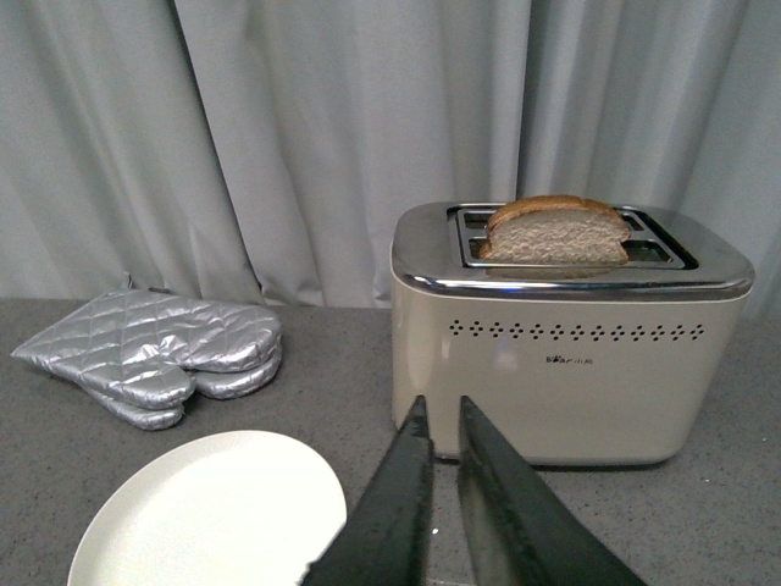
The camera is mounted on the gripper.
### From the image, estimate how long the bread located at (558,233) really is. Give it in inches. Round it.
It's about 4 in long.

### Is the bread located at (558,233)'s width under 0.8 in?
no

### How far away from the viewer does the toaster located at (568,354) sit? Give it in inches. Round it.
13 in or so.

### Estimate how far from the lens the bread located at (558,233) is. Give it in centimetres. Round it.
33 cm.

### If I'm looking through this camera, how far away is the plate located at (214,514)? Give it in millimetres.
Maybe 378 mm.

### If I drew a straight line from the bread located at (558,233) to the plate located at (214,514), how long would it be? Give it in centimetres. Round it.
Roughly 33 cm.

